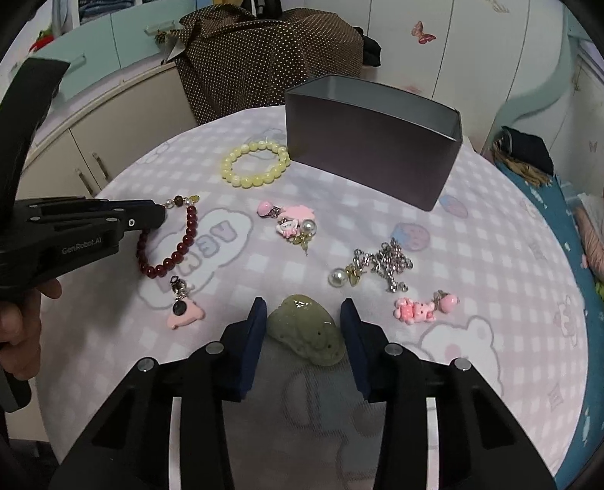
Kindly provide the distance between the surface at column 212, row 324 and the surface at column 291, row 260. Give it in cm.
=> I'd say 6.2 cm.
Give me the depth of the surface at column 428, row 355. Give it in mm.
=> Approximately 109 mm.
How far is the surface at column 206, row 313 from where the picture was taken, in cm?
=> I'd estimate 12.8 cm.
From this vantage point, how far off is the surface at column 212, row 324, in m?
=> The camera is 0.123 m from the surface at column 212, row 324.
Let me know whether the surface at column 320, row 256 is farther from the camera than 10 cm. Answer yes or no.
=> Yes
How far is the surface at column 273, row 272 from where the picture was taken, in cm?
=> Its depth is about 14.4 cm.
